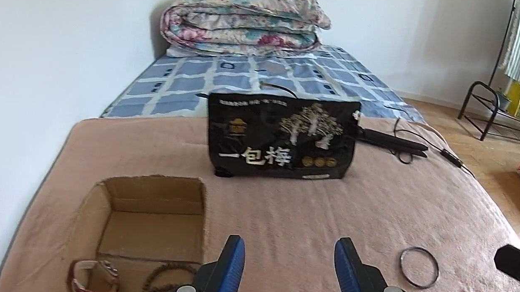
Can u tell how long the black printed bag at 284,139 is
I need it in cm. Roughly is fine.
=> It measures roughly 24 cm.
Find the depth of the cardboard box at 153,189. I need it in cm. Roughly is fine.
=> Around 32 cm.
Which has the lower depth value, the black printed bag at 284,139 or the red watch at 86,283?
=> The red watch.
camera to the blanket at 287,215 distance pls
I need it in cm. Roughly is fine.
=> Approximately 38 cm.
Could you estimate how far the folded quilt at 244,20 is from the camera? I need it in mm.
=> Around 953 mm.
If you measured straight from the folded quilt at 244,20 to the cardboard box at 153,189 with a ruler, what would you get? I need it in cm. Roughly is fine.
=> The distance is about 94 cm.
